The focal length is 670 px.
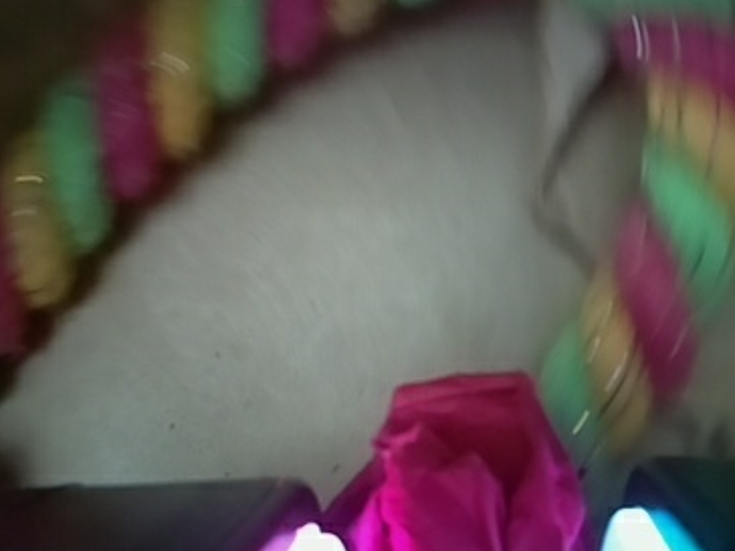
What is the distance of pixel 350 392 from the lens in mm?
114

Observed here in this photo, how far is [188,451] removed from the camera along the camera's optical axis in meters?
0.12

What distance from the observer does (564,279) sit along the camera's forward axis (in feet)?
0.37

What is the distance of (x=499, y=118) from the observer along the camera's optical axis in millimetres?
119

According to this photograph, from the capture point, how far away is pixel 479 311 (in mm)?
113

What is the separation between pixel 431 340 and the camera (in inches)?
4.46

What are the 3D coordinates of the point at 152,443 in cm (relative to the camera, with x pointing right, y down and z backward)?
(-3.7, 2.9, -11.8)

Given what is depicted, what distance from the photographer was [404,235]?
0.12 m

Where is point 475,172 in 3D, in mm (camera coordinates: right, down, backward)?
(19, -18, -118)

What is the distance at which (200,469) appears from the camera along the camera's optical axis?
11.6 cm

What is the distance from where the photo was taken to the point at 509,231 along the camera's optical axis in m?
0.12
